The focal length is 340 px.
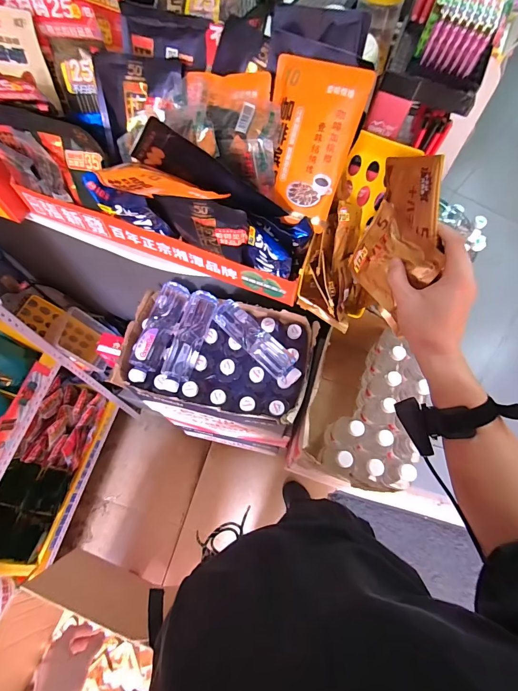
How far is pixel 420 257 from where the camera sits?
417 millimetres

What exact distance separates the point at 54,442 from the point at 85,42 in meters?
1.094

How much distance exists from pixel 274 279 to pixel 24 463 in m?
1.056

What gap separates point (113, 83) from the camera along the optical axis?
1.869 feet

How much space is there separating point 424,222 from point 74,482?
51.34 inches

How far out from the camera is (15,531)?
1.097 meters

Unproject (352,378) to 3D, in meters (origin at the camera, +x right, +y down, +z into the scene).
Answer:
(0.263, 0.092, 0.966)

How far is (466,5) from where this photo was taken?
0.483 m

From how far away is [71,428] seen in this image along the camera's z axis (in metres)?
1.187

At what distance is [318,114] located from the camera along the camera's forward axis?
47.4 cm

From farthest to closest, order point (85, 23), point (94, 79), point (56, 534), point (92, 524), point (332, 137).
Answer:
point (92, 524), point (56, 534), point (94, 79), point (85, 23), point (332, 137)

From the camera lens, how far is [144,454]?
148.2 cm

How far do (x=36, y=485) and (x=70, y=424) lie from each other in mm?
215

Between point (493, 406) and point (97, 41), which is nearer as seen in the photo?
point (493, 406)

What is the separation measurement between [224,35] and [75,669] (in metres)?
0.953

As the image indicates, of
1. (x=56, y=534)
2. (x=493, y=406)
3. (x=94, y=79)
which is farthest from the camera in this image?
(x=56, y=534)

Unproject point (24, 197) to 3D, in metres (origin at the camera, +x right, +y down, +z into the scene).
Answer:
(-0.506, -0.321, 0.740)

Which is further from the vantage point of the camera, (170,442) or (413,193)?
(170,442)

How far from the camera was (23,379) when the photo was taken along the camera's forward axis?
3.142 feet

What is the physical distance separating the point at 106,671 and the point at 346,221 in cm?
123.2

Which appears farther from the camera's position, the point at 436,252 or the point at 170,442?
the point at 170,442

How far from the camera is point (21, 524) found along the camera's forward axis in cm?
111.2

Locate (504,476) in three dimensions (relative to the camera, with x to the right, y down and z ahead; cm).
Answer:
(26.0, 13.8, 36.1)
